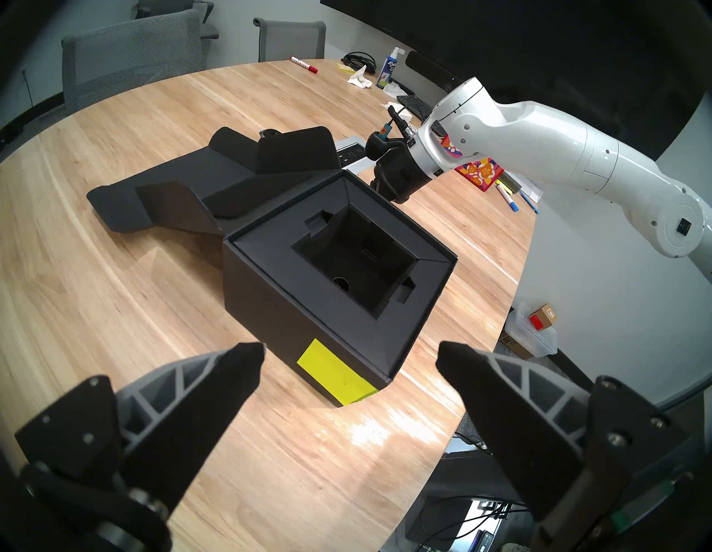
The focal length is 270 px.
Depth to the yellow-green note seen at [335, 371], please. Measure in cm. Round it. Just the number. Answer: 28
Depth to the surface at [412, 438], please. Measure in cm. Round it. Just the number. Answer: 37
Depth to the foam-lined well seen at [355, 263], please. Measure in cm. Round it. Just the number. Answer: 41
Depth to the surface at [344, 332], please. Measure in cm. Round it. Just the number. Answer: 26
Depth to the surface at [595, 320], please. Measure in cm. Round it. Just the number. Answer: 139
